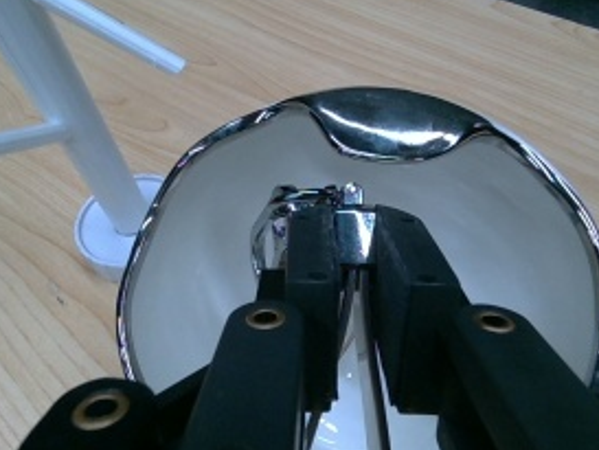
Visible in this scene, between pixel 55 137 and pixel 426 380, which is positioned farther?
pixel 55 137

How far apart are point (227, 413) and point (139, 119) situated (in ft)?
0.938

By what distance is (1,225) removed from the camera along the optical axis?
0.269 m

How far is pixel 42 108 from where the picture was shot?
0.577ft

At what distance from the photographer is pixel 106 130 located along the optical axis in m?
0.199

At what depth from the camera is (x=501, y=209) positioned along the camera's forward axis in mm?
136

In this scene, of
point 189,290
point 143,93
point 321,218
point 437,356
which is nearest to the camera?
point 437,356

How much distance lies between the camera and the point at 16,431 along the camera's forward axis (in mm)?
203

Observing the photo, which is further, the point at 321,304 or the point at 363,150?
the point at 363,150

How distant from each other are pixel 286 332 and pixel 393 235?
0.036 meters

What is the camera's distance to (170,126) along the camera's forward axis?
30.3cm

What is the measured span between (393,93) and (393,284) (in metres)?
0.064

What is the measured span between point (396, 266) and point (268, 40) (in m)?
0.298

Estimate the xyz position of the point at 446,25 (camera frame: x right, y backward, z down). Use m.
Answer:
(0.106, -0.340, -0.144)

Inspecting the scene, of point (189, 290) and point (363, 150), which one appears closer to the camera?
point (363, 150)

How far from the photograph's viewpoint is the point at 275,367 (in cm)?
6.2

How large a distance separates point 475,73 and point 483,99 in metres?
0.026

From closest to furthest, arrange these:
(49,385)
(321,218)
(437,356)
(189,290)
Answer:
(437,356) < (321,218) < (189,290) < (49,385)

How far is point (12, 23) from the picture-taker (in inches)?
5.90

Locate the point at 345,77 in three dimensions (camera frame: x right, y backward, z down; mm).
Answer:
(31, -316, -97)

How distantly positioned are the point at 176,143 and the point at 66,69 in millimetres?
123

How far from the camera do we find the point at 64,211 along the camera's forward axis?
0.270 meters

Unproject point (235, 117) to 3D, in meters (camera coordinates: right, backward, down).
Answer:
(-0.040, -0.303, -0.068)
